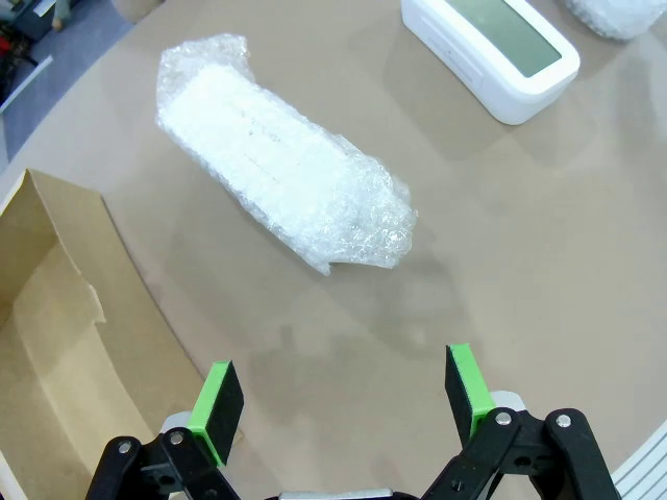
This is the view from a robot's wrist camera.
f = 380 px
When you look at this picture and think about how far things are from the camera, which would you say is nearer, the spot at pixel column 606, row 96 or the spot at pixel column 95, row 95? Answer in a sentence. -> From the camera's viewpoint, the closer of the spot at pixel column 606, row 96 and the spot at pixel column 95, row 95 is the spot at pixel column 606, row 96.
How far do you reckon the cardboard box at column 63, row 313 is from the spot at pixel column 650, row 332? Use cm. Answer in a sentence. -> The direct distance between the cardboard box at column 63, row 313 and the spot at pixel column 650, row 332 works out to 49.5cm.
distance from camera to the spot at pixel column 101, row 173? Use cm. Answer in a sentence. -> The distance from the camera to the spot at pixel column 101, row 173 is 29.4cm.
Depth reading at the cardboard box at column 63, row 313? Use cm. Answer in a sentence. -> The scene depth at the cardboard box at column 63, row 313 is 28.4cm.
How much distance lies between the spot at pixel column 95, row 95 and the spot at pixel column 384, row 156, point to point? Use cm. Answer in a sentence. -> The vector from the spot at pixel column 95, row 95 to the spot at pixel column 384, row 156 has a length of 30.1cm.
